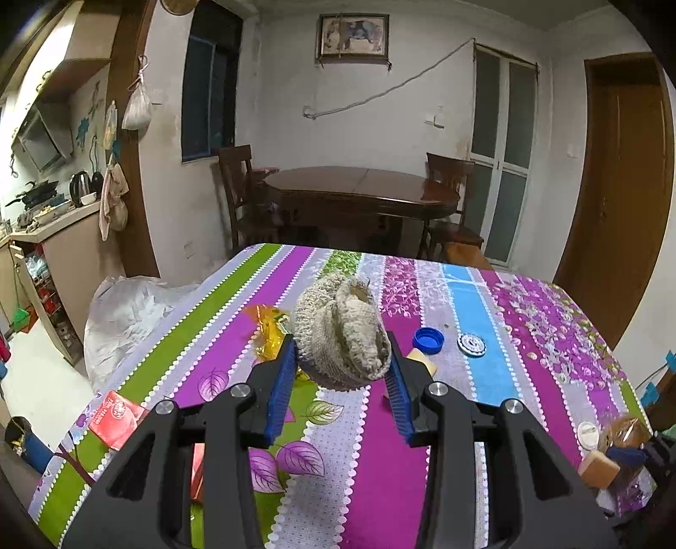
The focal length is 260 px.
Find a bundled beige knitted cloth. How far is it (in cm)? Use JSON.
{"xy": [342, 333], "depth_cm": 8.5}
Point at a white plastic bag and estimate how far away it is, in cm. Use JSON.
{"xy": [127, 313], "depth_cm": 90.5}
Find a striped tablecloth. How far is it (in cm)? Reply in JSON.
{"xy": [380, 464], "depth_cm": 17.5}
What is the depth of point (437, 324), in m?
0.348
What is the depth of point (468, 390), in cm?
24.2
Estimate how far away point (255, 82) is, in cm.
173.2
